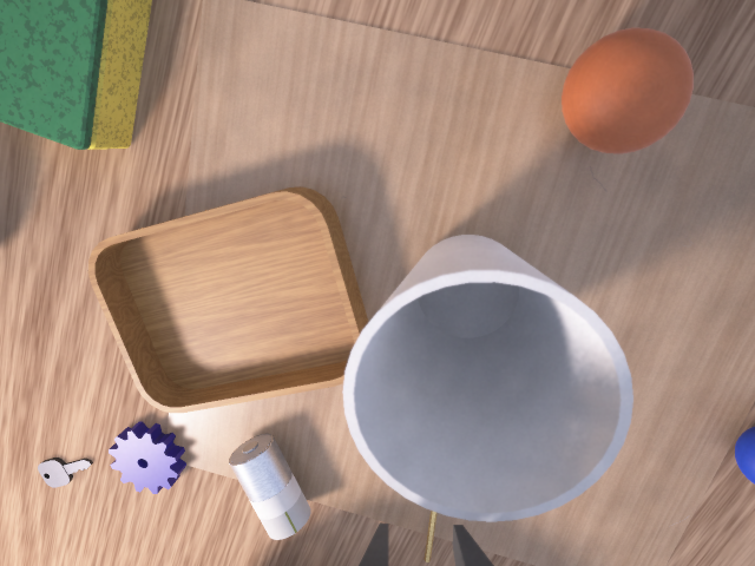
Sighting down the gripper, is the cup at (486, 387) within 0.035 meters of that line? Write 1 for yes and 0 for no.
0
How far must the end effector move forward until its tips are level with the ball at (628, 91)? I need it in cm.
Approximately 2.0 centimeters.
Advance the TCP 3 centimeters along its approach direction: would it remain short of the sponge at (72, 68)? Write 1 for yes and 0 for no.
1
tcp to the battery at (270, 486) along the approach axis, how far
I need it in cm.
Something like 9.0 centimeters.
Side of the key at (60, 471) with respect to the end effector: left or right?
Left!
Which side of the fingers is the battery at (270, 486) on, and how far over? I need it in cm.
It's 7.2 centimeters left.
